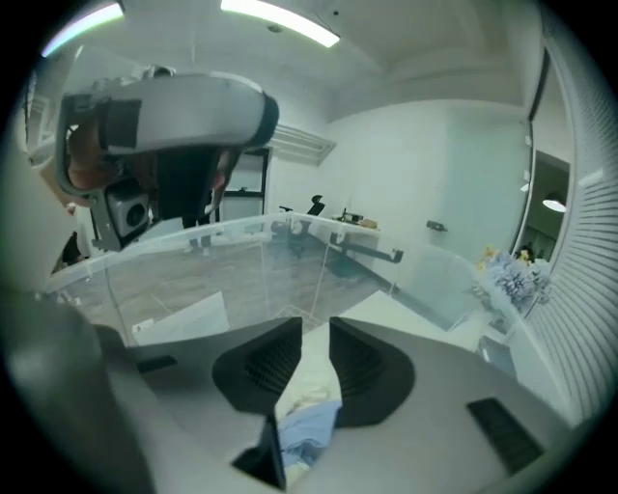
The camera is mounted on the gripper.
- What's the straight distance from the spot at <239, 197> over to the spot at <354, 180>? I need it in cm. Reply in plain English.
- The actual distance between the spot at <239, 197> and the spot at <354, 180> is close to 214 cm.
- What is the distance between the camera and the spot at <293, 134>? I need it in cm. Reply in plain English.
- Along the camera's viewing axis, the spot at <293, 134> is 220 cm out.
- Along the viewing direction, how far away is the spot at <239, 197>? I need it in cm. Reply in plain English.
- The spot at <239, 197> sits 261 cm from the camera.
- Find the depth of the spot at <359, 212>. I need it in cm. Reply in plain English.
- Measured from the camera, the spot at <359, 212> is 221 cm away.
